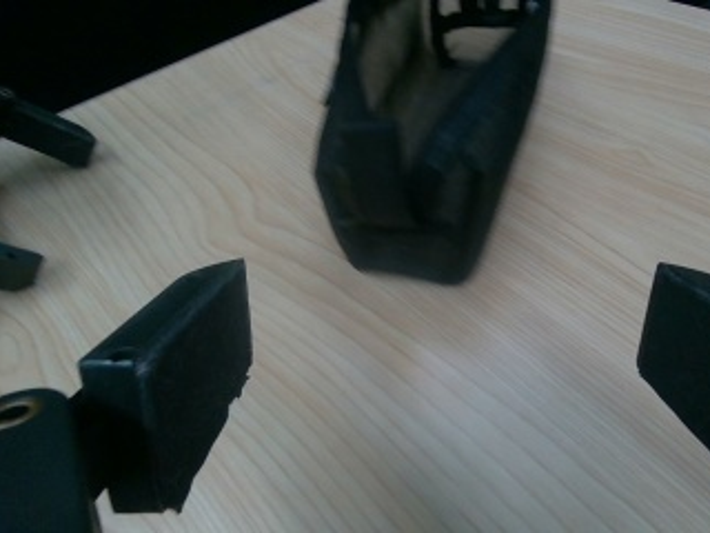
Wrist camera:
Input: the depth at the point at [316, 391]?
Output: 18 centimeters
Input: What depth does the camera see the point at [14, 260] at?
Output: 22 centimeters
Input: How much is the distance from the point at [609, 309] to the point at [14, 260]?
Output: 25 centimeters
Input: Depth to the point at [112, 425], please.
Output: 7 centimeters
Input: Find the depth of the point at [609, 309].
Output: 18 centimeters
Input: At what distance from the camera does the point at [85, 156] appear?
Output: 30 centimeters
Input: What depth would a depth sensor at the camera report for the point at [96, 276]?
Output: 24 centimeters
Input: Estimate depth: the point at [515, 169].
Output: 25 centimeters
